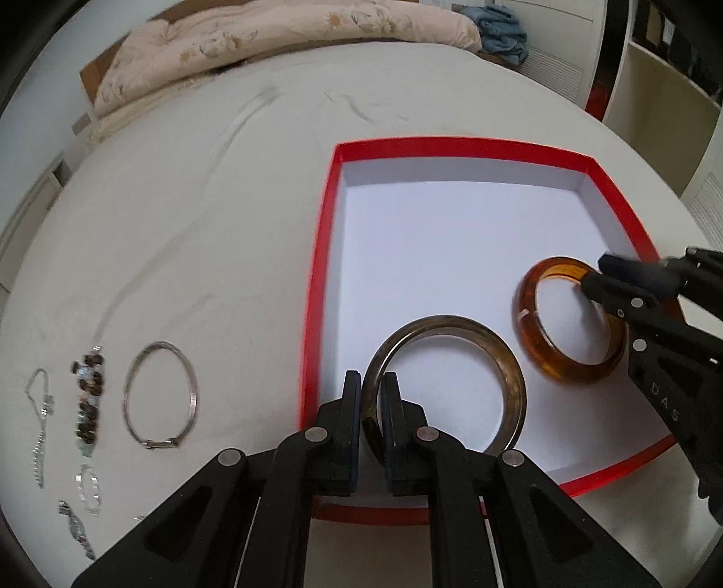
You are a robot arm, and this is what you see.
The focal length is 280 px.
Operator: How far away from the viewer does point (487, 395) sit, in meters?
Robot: 0.119 m
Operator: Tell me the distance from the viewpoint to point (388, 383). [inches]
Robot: 4.1 in
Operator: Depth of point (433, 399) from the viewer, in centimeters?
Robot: 12.1 cm
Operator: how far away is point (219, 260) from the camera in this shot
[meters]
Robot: 0.173 m
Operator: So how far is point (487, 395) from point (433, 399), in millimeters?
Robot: 27 mm
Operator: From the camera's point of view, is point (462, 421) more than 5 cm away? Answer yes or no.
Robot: yes
